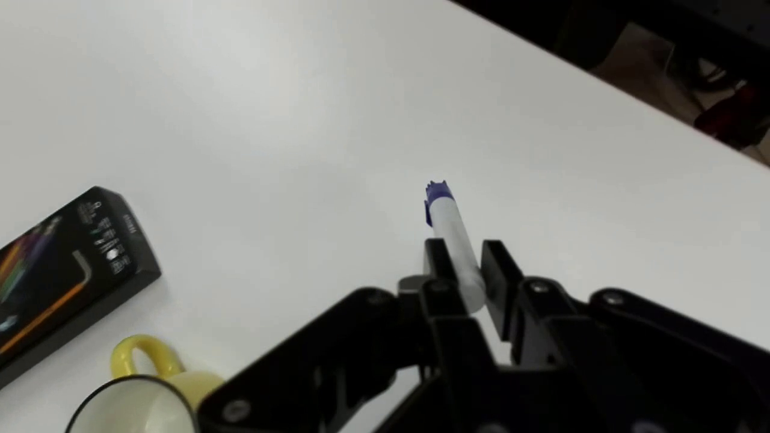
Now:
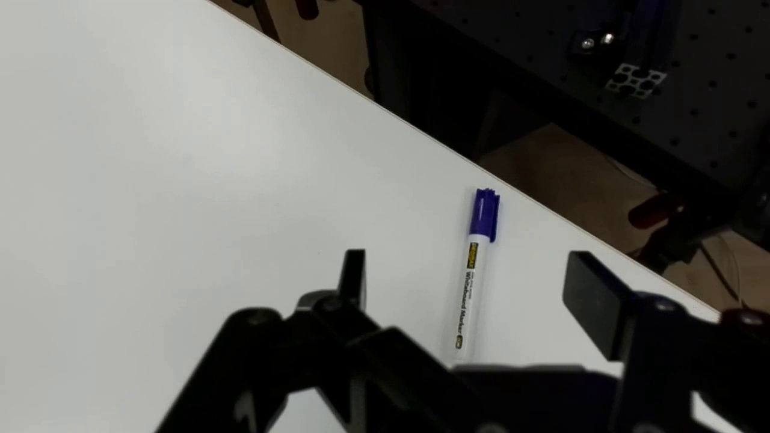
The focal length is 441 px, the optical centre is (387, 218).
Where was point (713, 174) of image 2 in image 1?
out of view
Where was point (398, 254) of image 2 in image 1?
[503, 142]
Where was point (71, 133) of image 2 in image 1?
[219, 54]
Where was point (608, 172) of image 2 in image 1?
hidden
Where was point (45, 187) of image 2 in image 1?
[204, 99]
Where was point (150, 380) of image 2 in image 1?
[306, 244]
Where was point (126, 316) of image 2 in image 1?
[281, 196]
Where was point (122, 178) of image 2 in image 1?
[266, 89]
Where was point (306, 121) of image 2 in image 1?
[416, 36]
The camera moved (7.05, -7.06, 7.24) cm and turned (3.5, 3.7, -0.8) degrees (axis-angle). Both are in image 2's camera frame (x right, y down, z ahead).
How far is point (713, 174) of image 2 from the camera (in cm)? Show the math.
In image 1: out of view, so can't triangulate
Estimated depth ≈ 31.1 cm
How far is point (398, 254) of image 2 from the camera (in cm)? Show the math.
In image 1: (503, 142)
Lens distortion: small
With the camera's turn undone = (503, 142) rotated by (-3.5, -3.7, 0.8) degrees = (473, 172)
Disparity in y = 172 - 254 = -82 px
Pixels from centre = 172 - 218 = -46 px
Depth = (focal length * move down - pixels from centre * move ahead) / disparity = (441 * (-7.06) - (-46) * 7.24) / (-82) = (-3113.46 - (-333.04)) / (-82) = -2780.42 / (-82) = 33.9 cm
